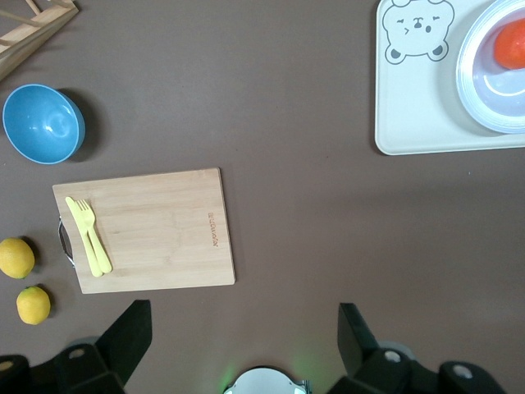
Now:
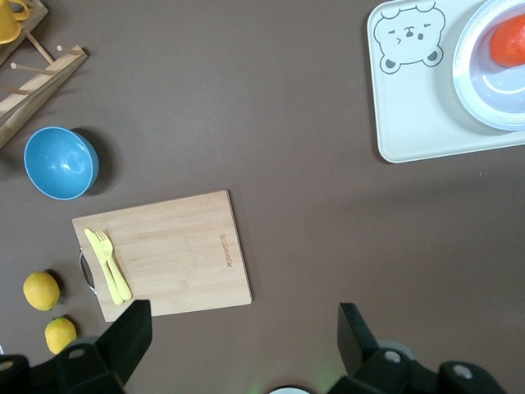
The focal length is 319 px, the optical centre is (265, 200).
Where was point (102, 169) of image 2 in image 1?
[88, 135]
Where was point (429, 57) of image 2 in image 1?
[434, 51]
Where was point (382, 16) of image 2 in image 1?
[393, 4]
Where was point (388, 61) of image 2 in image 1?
[394, 50]
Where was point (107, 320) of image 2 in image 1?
[84, 292]
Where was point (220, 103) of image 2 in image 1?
[219, 77]
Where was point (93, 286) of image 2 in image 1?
[71, 257]
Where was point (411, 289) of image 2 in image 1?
[392, 280]
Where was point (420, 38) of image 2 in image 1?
[427, 31]
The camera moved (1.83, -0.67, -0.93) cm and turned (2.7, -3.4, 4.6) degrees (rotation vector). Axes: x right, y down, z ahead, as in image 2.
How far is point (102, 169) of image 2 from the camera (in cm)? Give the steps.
Match in image 1: (88, 135)
Lens distortion: small
Without the rotation = (88, 135) rotated by (-2.7, 3.4, -4.6) degrees = (109, 165)
Disparity in x = 109 - 102 = 7 px, too small to triangulate
Depth ~ 63.2 cm
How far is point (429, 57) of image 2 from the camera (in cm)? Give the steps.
Match in image 1: (434, 51)
Lens distortion: small
Without the rotation = (434, 51) rotated by (-2.7, 3.4, -4.6) degrees = (443, 51)
Disparity in x = 443 - 429 = 14 px
Pixels from centre = 443 - 265 = 178 px
Depth = (focal length * move right - pixels from centre * move ahead) / disparity = (319 * 1.83 - 178 * (-0.93)) / 14 = (583.77 - (-165.54)) / 14 = 749.31 / 14 = 53.5 cm
